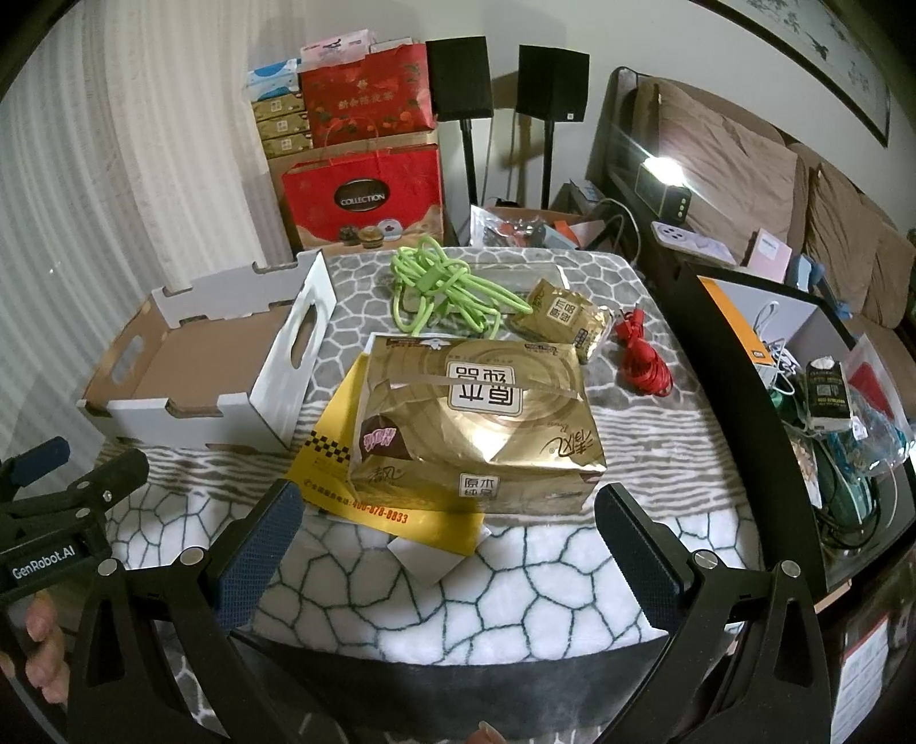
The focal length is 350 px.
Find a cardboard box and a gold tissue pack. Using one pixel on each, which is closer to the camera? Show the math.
Cardboard box: pixel (211, 365), depth ~ 29.7 cm
Gold tissue pack: pixel (504, 440), depth ~ 16.5 cm
Compare the depths: 16.5 < 29.7
Answer: gold tissue pack
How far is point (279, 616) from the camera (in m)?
0.153
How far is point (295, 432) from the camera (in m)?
0.242
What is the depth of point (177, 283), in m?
0.411
